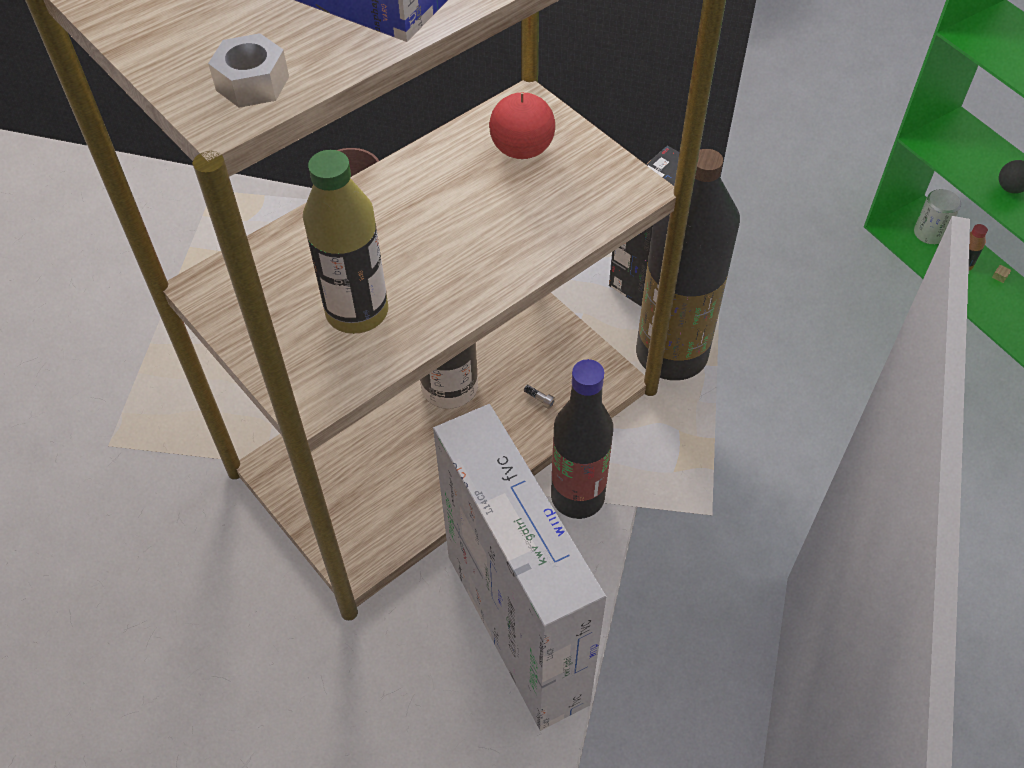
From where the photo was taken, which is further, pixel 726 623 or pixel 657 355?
pixel 726 623

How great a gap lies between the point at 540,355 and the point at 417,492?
0.231 meters

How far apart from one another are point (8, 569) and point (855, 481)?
1079 millimetres

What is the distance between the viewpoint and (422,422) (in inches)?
49.23

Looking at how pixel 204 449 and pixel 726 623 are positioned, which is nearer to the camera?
pixel 204 449

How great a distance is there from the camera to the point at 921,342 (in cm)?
128.3

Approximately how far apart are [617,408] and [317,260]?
49.6 cm

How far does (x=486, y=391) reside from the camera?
4.182ft

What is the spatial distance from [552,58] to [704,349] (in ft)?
1.858

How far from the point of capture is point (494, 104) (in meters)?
1.107

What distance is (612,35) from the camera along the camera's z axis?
1.539 m

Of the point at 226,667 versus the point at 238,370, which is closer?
the point at 238,370

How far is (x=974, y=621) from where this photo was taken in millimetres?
1992

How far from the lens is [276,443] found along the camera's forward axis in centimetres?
123.6

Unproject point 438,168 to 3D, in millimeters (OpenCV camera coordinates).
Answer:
(-71, -207, 1054)

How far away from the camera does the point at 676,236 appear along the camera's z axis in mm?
1069

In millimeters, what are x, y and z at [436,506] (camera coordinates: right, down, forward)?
(-82, 132, 1188)
